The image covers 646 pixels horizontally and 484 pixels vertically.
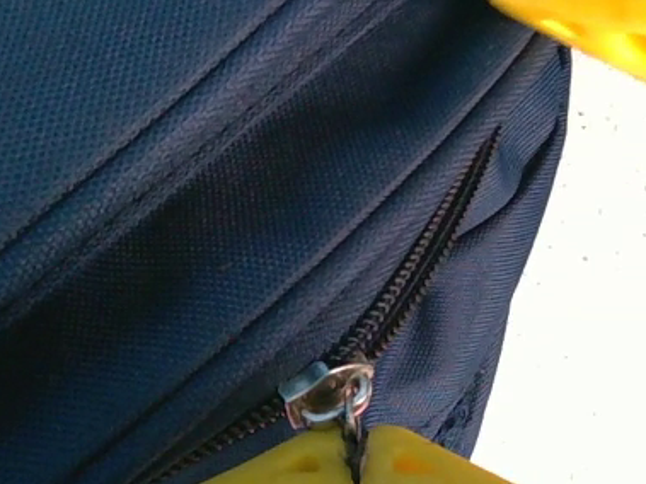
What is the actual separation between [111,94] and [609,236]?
223 millimetres

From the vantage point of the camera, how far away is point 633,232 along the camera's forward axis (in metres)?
0.260

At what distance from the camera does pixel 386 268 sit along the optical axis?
0.101m

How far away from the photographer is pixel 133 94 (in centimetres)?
8.0

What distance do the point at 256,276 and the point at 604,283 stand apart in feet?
0.655

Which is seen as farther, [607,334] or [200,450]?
[607,334]

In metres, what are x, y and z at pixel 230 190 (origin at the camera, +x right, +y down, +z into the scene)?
(-0.013, -0.007, 0.092)

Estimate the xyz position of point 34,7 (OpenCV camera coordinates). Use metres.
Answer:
(-0.033, -0.027, 0.077)

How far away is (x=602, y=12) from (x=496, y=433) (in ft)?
0.546

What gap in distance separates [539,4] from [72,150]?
0.229 ft

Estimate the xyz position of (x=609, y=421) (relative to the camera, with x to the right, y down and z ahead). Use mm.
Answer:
(108, 68, 247)

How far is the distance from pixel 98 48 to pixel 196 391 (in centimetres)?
4.5

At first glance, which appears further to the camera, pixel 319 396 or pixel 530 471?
pixel 530 471

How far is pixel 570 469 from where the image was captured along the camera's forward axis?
237 millimetres

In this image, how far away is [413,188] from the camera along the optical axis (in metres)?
0.100

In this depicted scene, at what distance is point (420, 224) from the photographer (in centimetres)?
10.2

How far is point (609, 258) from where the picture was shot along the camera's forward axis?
25.3 centimetres

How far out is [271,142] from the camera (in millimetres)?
94

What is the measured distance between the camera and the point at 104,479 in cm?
8.8
